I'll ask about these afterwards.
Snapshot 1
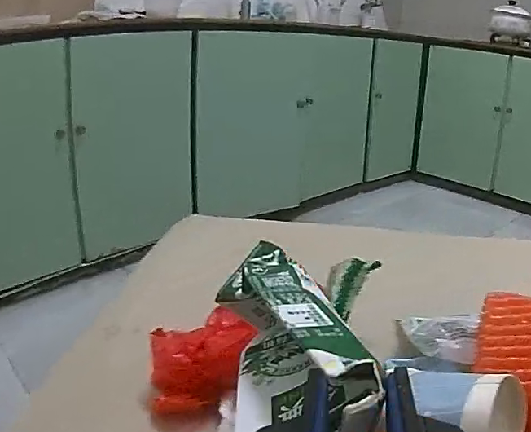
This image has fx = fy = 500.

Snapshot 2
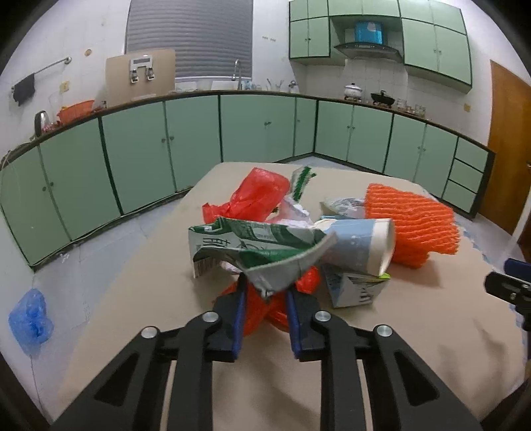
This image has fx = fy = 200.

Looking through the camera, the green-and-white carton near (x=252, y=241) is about 0.4 feet away.
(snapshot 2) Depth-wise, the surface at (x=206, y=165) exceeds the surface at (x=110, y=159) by 1.8 feet.
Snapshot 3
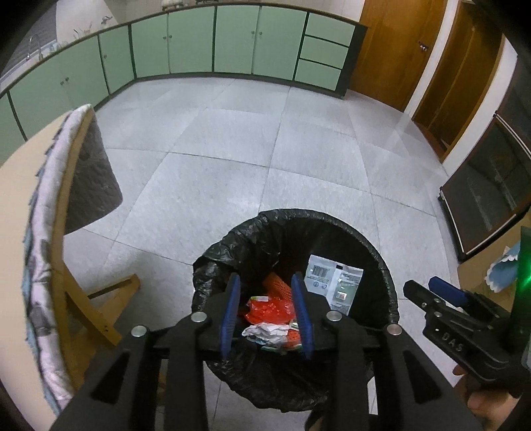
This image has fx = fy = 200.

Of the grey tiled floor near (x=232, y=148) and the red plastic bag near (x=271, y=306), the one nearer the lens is the red plastic bag.
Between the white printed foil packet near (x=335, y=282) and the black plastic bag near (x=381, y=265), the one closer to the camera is the black plastic bag.
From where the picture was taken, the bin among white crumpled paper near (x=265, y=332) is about 1.1 feet away.
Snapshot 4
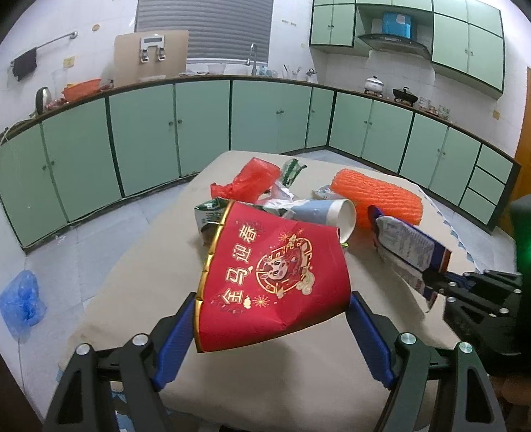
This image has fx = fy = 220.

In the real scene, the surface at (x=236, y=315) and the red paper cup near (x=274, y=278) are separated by 0.1 feet, point to point.
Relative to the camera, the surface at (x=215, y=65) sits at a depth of 4.1 feet.
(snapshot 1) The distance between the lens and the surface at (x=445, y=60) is 7.3 feet.
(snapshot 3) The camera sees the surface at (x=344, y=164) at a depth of 3.0 feet.
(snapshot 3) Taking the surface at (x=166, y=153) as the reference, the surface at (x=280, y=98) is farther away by 1.4 feet.
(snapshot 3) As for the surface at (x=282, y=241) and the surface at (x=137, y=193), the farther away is the surface at (x=137, y=193).
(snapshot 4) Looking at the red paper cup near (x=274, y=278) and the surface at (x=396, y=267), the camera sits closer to the red paper cup near (x=274, y=278).
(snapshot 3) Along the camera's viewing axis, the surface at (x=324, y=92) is 4.6 feet out.
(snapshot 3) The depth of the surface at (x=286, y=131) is 3.3 feet.
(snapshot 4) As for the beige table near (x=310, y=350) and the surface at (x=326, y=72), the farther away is the surface at (x=326, y=72).
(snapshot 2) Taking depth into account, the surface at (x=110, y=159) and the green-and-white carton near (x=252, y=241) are 4.2 feet apart.
